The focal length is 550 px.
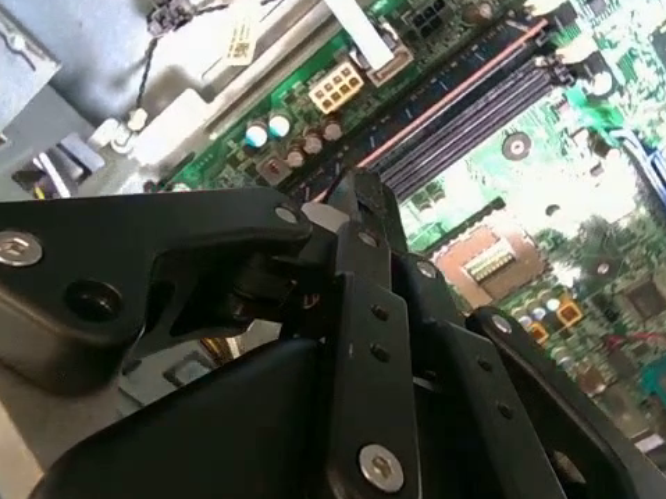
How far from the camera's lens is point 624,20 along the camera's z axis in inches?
7.73

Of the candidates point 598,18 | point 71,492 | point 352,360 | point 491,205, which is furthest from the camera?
point 491,205

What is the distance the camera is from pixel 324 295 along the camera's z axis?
0.10 meters

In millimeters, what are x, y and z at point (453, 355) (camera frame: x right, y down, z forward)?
(20, 18, 92)

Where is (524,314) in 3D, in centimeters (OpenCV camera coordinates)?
(9.0, 3.1, 25.8)

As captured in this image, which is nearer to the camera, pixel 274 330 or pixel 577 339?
pixel 274 330

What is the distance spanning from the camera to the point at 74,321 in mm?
65

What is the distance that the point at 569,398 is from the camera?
0.10 m

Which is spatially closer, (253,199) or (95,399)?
(95,399)

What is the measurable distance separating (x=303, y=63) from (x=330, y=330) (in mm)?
143

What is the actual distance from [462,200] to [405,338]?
15.4 centimetres

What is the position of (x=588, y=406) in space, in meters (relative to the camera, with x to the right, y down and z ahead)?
(0.048, 0.029, 0.102)

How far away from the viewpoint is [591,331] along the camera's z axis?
267 millimetres

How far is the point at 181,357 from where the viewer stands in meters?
0.28

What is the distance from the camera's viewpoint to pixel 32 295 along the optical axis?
65 mm

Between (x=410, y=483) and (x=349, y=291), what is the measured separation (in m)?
0.04

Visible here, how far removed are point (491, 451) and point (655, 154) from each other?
7.25 inches

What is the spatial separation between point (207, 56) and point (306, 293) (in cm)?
14.5

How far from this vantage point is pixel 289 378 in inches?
3.12

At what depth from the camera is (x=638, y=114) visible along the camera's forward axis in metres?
0.21

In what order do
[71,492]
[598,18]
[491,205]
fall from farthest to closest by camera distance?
1. [491,205]
2. [598,18]
3. [71,492]

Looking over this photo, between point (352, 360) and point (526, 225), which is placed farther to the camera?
point (526, 225)

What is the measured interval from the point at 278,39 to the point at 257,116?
30mm
